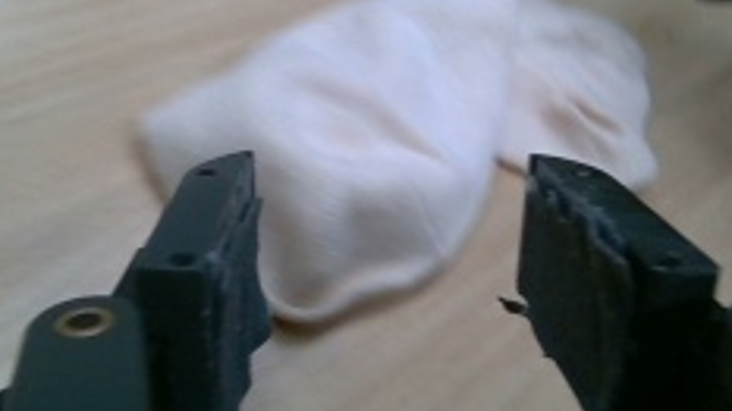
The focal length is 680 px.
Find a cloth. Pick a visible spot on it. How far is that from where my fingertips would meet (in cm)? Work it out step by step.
Where the fingertips would meet: pixel (384, 210), depth ≈ 11.2 cm
Cloth: pixel (447, 76), depth ≈ 14.8 cm
Forward = object depth - fingertip depth = 14.8 - 11.2 = 3.6 cm
Right of the fingertips ≈ 1.7 cm
Down from the fingertips ≈ -2.8 cm
Distance = √(forward² + right² + down²) = √(3.6² + 1.7² + (-2.8)²) = 4.9 cm
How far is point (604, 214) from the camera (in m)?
0.08
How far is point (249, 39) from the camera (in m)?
0.17
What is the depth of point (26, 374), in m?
0.06
